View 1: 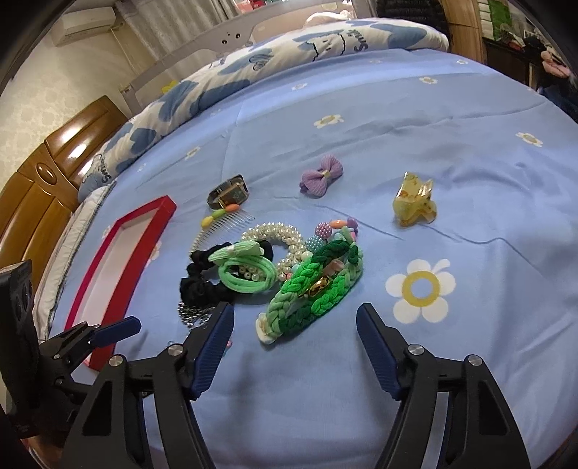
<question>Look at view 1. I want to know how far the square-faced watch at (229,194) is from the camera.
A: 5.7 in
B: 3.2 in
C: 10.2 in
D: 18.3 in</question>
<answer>C</answer>
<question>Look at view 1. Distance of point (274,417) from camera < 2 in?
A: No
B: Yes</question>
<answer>A</answer>
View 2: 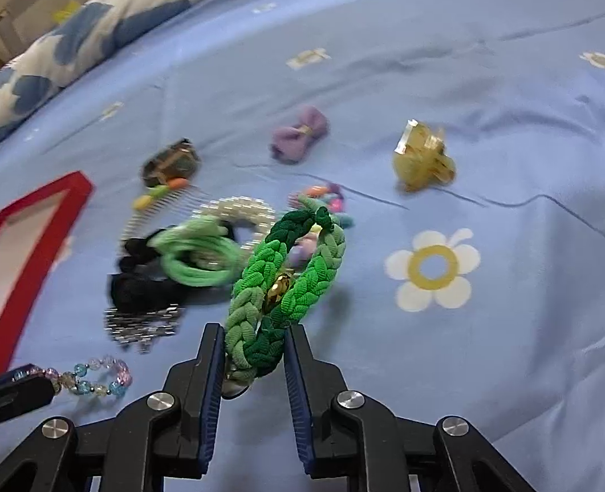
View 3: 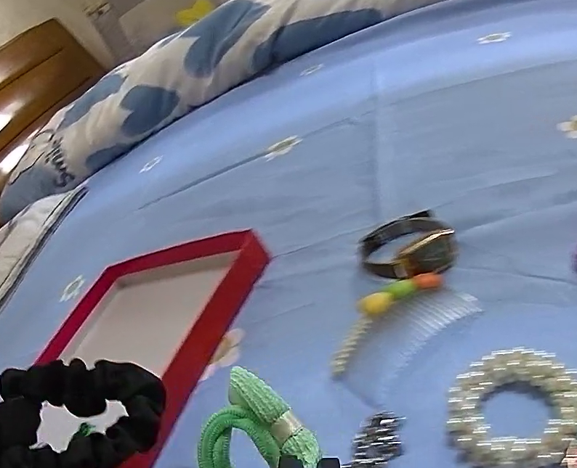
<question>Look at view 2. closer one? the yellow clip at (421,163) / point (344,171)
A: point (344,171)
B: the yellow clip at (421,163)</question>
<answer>B</answer>
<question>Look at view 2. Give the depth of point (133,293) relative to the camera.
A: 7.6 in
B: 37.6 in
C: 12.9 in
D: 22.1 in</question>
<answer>A</answer>
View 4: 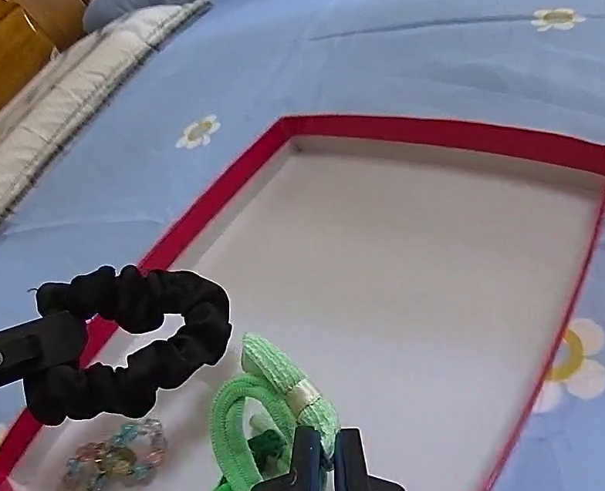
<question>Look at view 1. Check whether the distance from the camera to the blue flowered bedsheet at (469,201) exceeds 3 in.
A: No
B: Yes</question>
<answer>B</answer>
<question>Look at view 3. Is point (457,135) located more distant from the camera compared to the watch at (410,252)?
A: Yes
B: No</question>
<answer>A</answer>
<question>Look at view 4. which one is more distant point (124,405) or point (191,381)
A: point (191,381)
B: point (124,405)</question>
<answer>A</answer>
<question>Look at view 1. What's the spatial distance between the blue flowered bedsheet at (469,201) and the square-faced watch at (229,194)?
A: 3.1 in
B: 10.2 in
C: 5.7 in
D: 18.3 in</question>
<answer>B</answer>
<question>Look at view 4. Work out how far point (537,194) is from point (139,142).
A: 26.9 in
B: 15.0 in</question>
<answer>B</answer>
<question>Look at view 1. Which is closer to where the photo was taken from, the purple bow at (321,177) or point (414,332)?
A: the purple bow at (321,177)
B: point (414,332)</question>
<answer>B</answer>
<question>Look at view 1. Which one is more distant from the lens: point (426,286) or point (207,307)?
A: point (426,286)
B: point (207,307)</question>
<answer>B</answer>
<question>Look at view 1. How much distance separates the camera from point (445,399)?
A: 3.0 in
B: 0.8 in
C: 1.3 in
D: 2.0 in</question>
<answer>A</answer>
